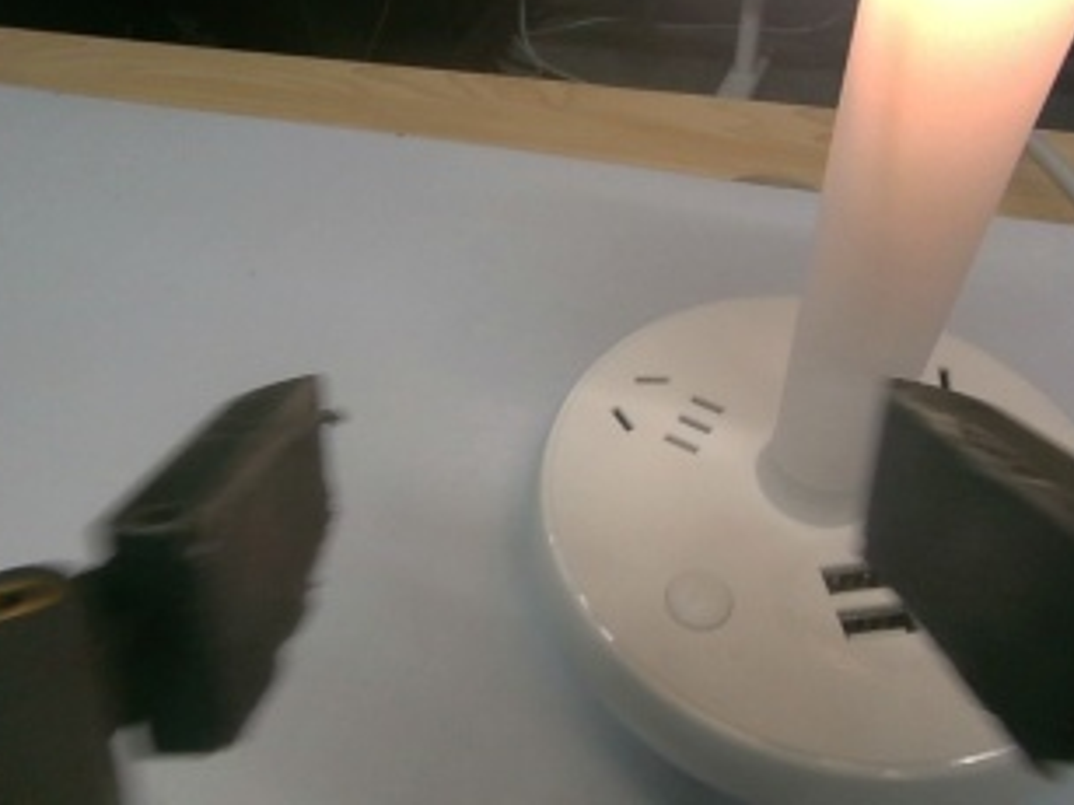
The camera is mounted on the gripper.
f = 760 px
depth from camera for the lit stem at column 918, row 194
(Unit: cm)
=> 9.7 centimetres
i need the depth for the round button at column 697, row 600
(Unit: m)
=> 0.142 metres
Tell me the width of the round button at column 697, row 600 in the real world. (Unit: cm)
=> 1.2 centimetres
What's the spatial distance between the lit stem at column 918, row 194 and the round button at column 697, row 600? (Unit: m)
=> 0.081 metres
